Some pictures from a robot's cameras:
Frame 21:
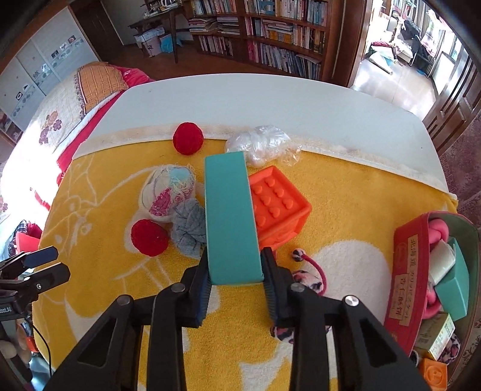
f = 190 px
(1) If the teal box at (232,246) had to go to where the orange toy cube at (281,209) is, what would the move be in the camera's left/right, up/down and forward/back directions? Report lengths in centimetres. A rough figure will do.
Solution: right: 4; up: 2; forward: 3
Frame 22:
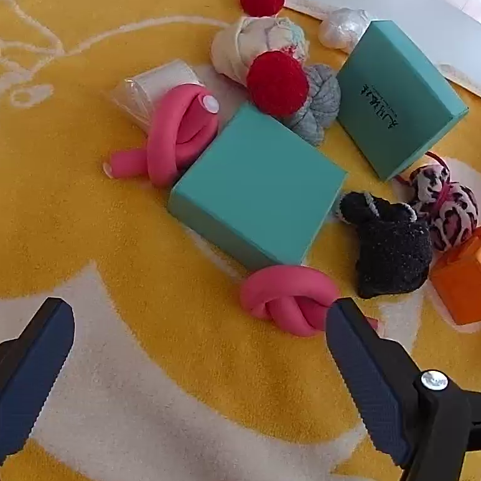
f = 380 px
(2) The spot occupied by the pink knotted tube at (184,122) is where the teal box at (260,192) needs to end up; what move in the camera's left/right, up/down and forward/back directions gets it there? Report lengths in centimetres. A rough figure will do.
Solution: left: 4; up: 4; forward: 0
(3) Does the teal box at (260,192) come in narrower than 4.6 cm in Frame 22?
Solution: no
